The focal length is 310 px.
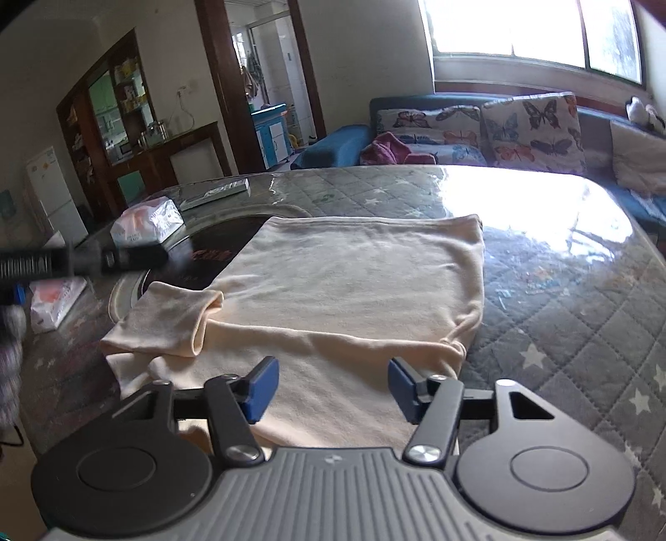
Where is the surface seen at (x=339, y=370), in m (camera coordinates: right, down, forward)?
(0.004, 0.055, 0.203)

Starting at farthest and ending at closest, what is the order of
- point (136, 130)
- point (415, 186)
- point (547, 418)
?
point (136, 130)
point (415, 186)
point (547, 418)

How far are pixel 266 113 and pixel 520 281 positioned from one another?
132.26 inches

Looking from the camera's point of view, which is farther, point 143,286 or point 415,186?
point 415,186

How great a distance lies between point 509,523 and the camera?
3.2cm

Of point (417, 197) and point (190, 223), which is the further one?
point (190, 223)

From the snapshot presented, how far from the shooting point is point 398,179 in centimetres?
49.7

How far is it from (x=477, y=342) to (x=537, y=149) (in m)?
1.681

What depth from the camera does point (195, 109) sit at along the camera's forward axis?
2.135 m

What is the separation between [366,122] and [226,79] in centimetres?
123.7

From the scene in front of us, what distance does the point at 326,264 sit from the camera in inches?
12.39

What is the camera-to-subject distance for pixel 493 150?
141.0 centimetres

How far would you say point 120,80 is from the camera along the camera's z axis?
2.114 m

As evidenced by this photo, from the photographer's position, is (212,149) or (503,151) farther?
(212,149)

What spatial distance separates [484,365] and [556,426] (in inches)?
5.76

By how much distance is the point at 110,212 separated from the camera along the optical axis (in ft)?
10.578

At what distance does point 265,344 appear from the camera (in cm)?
23.0

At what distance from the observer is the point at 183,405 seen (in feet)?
0.253

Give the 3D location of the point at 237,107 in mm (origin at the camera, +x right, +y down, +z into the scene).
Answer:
(-812, -1519, 2171)

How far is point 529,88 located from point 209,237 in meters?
2.209

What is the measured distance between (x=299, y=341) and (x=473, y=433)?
13.7cm

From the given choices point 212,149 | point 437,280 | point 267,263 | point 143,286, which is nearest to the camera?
point 437,280

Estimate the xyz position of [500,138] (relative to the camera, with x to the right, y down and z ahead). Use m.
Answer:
(0.919, -0.828, 1.369)
